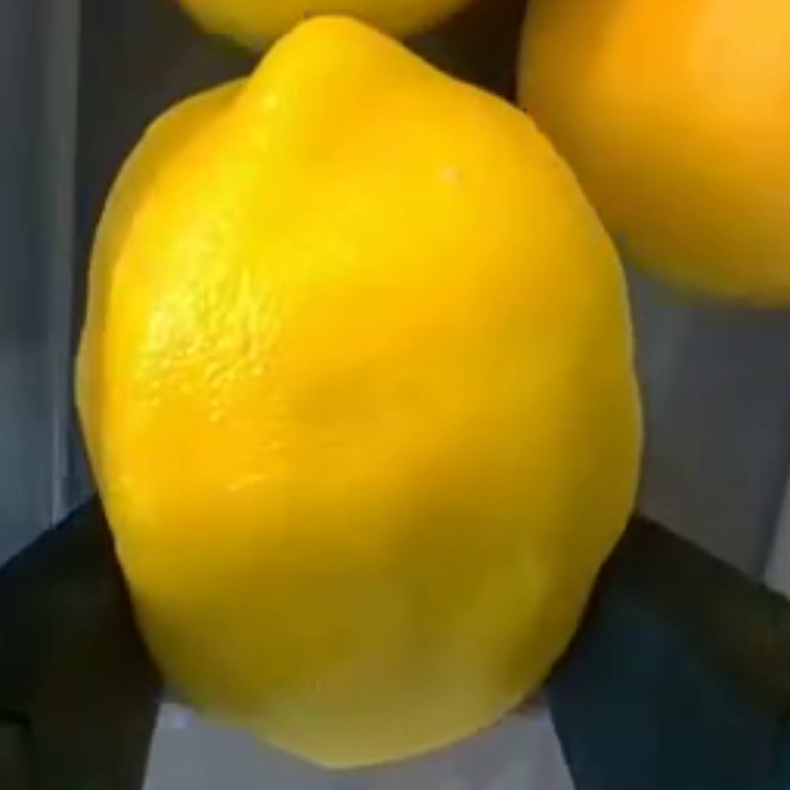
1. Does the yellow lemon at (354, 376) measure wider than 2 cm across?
Yep.
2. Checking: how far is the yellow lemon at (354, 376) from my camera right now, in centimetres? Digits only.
7.4
